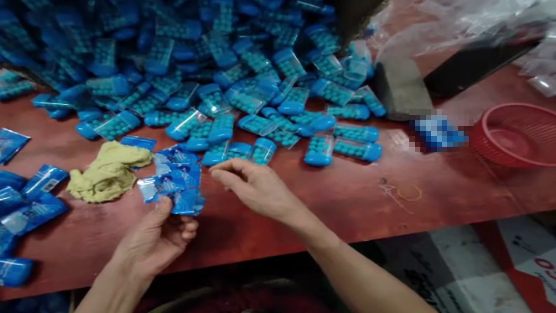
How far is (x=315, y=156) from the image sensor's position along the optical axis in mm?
429

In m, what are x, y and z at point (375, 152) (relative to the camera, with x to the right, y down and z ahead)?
(0.141, -0.004, 0.446)

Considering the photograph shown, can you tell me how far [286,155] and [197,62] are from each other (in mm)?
256

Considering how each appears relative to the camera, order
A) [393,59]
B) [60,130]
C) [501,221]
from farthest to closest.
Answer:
[501,221], [393,59], [60,130]

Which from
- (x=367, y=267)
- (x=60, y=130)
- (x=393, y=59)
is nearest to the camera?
(x=367, y=267)

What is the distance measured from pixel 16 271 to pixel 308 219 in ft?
1.173

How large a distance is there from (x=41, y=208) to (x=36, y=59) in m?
0.297

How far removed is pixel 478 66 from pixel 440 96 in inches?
2.60

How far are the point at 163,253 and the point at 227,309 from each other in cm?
12.8

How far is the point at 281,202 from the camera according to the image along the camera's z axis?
0.885 ft

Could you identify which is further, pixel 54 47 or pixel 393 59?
pixel 393 59

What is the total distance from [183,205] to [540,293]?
3.277 ft

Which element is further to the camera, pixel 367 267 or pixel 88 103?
pixel 88 103

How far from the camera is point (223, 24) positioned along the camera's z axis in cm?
42.9

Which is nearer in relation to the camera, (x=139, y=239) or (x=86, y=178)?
(x=139, y=239)

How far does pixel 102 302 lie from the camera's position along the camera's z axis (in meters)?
0.209

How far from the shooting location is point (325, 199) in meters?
0.399

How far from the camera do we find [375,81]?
0.546m

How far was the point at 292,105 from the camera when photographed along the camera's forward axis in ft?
1.471

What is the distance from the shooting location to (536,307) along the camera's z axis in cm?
81.5

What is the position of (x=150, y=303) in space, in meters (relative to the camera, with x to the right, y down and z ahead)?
(-0.184, 0.287, 0.335)

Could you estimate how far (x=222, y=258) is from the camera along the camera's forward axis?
32.5 centimetres

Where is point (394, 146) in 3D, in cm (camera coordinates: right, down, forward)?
(18.0, -1.6, 48.1)
